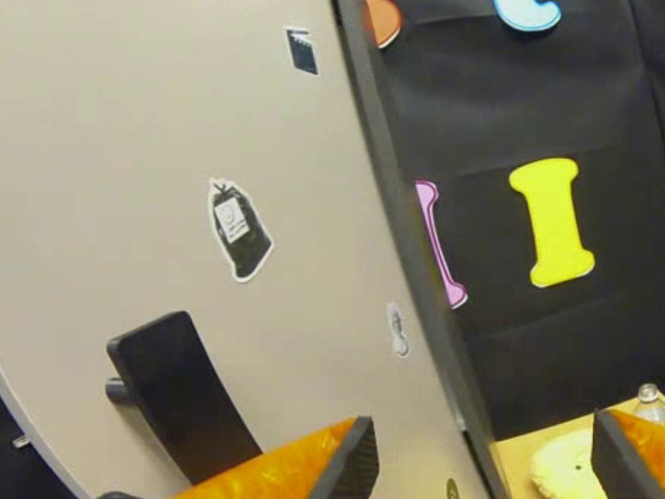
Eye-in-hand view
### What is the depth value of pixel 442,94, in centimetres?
103.2 centimetres.

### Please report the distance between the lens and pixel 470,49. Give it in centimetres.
101.1 centimetres.

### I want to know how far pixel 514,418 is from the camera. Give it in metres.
1.120 metres.

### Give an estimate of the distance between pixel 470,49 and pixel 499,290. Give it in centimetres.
68.1 centimetres.

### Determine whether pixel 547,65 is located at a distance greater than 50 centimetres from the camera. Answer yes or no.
Yes.

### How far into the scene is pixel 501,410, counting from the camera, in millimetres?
1120 millimetres.

